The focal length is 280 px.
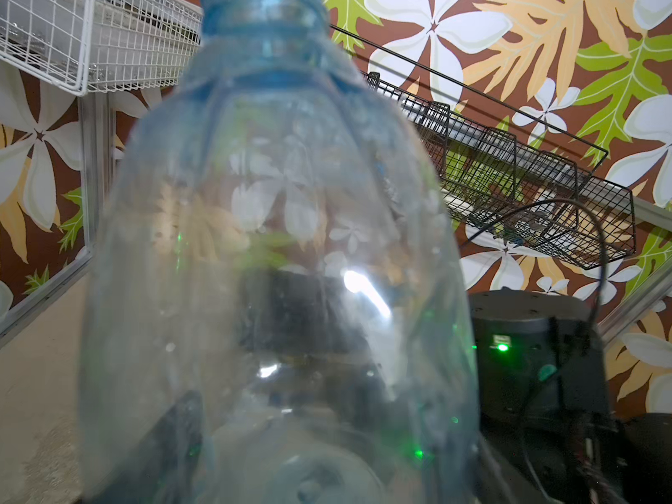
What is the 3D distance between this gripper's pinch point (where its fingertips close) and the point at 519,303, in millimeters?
152

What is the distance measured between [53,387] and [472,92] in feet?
2.316

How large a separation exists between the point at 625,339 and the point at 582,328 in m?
0.860

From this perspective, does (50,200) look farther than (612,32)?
No

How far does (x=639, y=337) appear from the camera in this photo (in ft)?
2.432

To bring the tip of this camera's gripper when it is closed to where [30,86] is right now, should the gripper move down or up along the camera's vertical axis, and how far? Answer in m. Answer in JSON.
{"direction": "up", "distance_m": 0.247}

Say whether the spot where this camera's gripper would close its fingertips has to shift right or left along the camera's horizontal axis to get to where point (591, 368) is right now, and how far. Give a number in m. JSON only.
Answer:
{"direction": "right", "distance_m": 0.135}

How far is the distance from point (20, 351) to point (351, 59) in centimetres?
58.6

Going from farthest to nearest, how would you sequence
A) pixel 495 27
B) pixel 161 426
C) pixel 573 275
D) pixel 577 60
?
1. pixel 573 275
2. pixel 577 60
3. pixel 495 27
4. pixel 161 426

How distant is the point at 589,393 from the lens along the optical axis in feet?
0.505

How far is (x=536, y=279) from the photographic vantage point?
705 mm

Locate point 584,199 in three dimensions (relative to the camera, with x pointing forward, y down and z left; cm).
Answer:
(57.7, -9.4, -46.7)

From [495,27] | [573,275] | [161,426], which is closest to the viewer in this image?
[161,426]

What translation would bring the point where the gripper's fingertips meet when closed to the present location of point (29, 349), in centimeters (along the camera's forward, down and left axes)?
(22.1, 6.3, 37.1)

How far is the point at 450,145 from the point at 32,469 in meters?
0.674

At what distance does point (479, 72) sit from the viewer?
478 mm

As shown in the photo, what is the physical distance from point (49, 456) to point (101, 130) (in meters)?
0.441

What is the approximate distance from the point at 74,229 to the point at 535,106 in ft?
2.759

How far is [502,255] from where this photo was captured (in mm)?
664

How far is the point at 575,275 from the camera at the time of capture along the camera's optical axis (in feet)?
2.326

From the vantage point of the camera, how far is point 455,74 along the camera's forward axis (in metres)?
0.476

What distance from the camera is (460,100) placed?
0.495m

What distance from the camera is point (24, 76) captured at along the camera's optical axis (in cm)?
31.1

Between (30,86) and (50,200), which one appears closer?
(30,86)

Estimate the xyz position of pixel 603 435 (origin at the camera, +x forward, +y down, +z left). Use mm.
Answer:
(153, 86, -132)

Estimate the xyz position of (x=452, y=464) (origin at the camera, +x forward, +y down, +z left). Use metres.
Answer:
(0.085, 0.057, -0.033)

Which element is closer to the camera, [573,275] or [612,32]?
[612,32]
